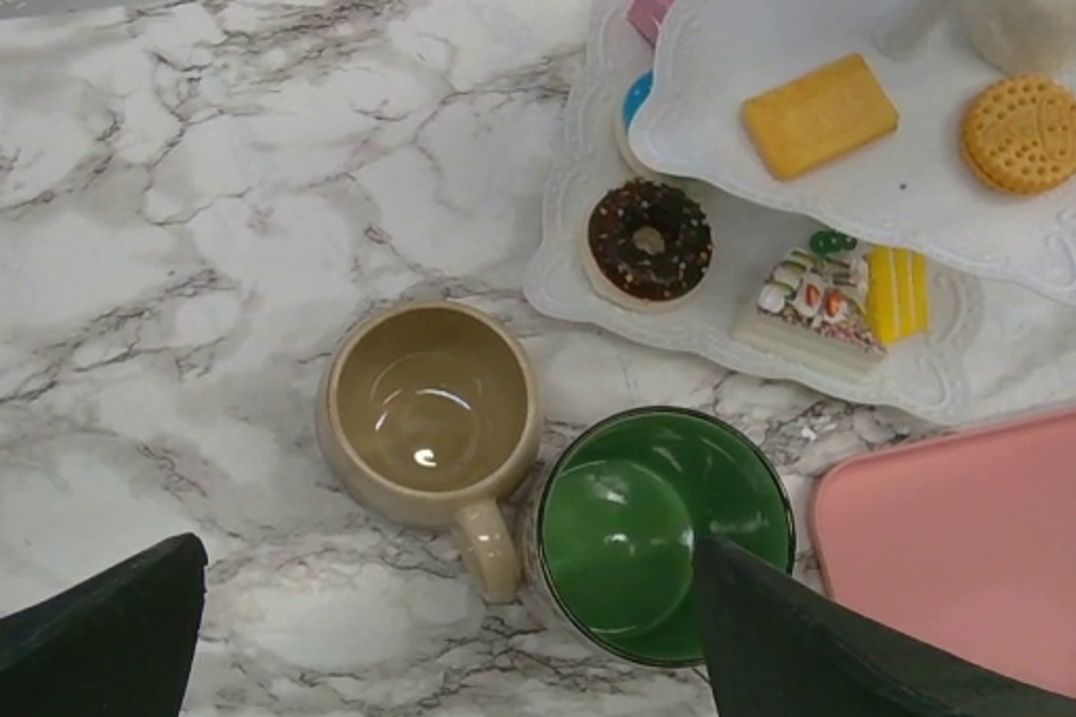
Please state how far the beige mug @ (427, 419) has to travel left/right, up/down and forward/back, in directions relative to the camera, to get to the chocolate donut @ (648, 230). Right 0.114 m, then up 0.100 m, then forward 0.021 m
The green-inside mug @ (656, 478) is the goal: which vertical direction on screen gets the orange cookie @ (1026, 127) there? Down
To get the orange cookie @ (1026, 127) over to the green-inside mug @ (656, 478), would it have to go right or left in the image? Left
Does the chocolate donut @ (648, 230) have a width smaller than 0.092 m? Yes
